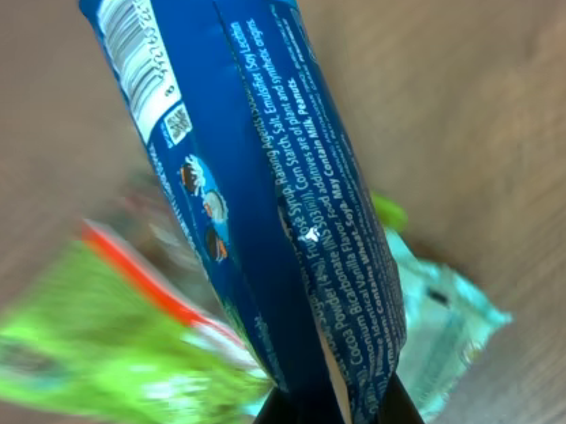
What depth would a depth sensor at the camera report for the spot at pixel (346, 50)?
A) 5.6 centimetres
B) 2.6 centimetres
C) 12.1 centimetres
D) 26.2 centimetres
-> D
Is the spot at pixel (378, 290) nearer to the point the photo was taken from than the spot at pixel (187, 409)?
A) Yes
B) No
-> A
depth from camera for the spot at pixel (512, 302)
A) 24.1 centimetres
B) 51.2 centimetres
C) 11.3 centimetres
D) 5.3 centimetres
-> A
Give the depth of the spot at pixel (272, 10) relative to the camera.
A) 10.7 centimetres
B) 7.5 centimetres
C) 21.7 centimetres
D) 15.2 centimetres
-> B
Work out how far the spot at pixel (504, 64) is from the camera's viewpoint.
A) 13.7 centimetres
B) 45.5 centimetres
C) 82.7 centimetres
D) 25.0 centimetres
-> D
Next, the distance between the spot at pixel (504, 64) and the spot at pixel (378, 290).
A) 45.4 centimetres
B) 23.3 centimetres
C) 88.2 centimetres
-> B
What's the distance to the spot at pixel (320, 209) from the camera position?
A) 7.2 centimetres
B) 22.3 centimetres
C) 39.3 centimetres
D) 12.6 centimetres
-> A
